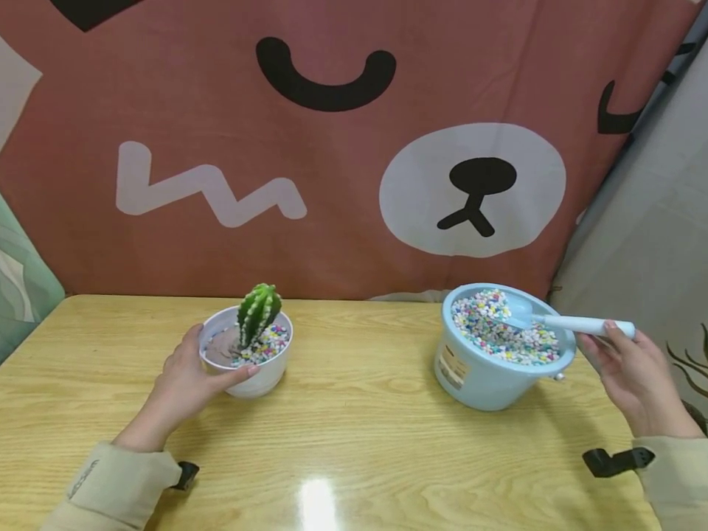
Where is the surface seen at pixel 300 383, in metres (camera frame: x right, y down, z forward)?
(-0.085, 0.211, 0.563)

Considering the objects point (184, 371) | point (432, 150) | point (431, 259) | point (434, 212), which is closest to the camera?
point (184, 371)

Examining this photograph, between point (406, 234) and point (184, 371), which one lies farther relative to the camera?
point (406, 234)

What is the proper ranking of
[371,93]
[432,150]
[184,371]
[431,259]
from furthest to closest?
[431,259]
[432,150]
[371,93]
[184,371]

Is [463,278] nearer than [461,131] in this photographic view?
No

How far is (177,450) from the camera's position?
46.7cm

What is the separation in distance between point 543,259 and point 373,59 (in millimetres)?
522

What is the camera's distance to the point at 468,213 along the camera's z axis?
618 millimetres

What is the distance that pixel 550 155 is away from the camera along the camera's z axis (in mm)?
551

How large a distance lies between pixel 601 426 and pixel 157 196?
0.81m

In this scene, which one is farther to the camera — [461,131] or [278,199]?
[278,199]

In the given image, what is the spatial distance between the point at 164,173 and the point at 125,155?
2.12 inches

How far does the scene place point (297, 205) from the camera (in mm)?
590

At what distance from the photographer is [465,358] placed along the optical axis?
489mm

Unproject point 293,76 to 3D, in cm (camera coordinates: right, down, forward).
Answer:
(-7.8, -27.4, 45.9)

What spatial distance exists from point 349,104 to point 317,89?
0.159 feet

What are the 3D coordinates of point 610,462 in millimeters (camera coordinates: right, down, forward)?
(276, 236, 363)

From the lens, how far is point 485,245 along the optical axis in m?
0.67

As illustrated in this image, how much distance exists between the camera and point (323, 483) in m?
0.44

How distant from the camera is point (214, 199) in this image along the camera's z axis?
1.875ft

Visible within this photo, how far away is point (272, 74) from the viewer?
17.97 inches

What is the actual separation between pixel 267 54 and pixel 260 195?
0.22 m

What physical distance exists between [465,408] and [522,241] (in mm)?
356
